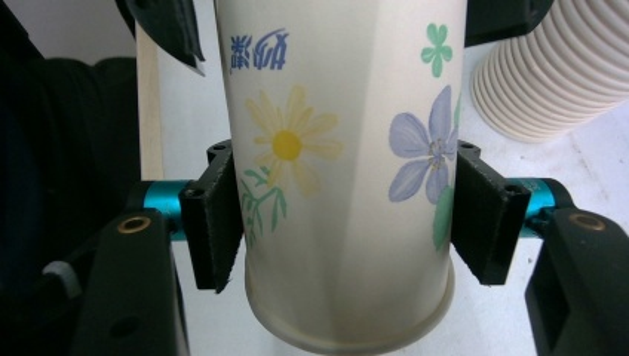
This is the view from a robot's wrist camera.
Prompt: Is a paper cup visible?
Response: yes

